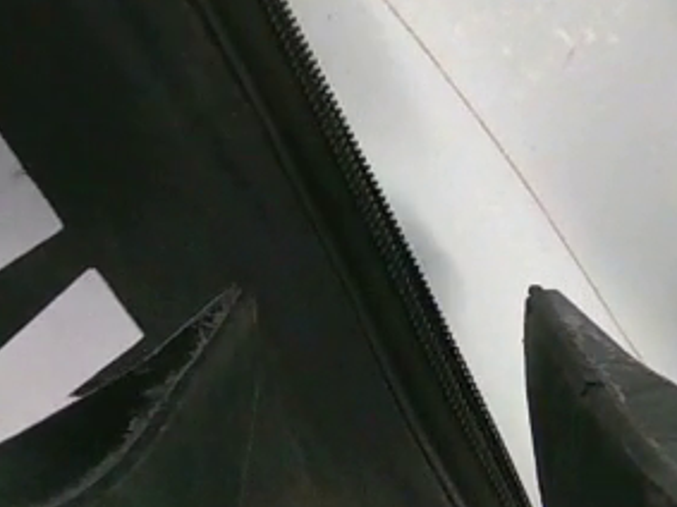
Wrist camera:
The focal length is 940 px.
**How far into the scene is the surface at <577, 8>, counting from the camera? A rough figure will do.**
Its depth is about 164 mm.

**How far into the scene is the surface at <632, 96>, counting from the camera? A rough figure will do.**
Its depth is about 170 mm.

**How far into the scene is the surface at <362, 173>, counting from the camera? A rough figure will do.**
Its depth is about 170 mm.

